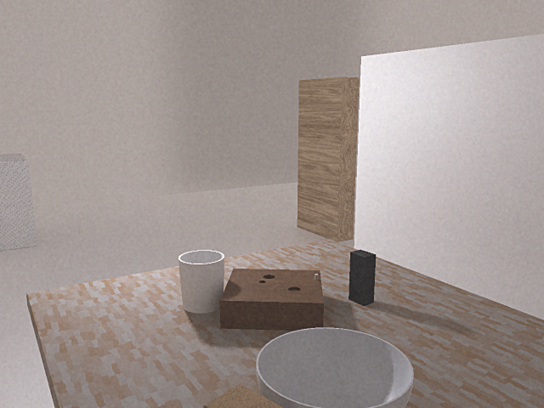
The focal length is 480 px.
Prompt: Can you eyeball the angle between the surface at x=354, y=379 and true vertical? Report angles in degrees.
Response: 53 deg

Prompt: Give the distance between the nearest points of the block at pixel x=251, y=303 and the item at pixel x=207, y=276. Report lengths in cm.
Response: 1 centimetre

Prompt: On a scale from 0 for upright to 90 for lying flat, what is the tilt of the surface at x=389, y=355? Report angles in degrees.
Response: 8 deg

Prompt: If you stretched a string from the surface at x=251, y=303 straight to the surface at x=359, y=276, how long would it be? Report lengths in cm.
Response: 24 centimetres

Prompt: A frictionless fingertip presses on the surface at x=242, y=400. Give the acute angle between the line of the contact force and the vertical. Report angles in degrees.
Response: 0 deg

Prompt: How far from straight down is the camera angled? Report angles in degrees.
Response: 78 deg

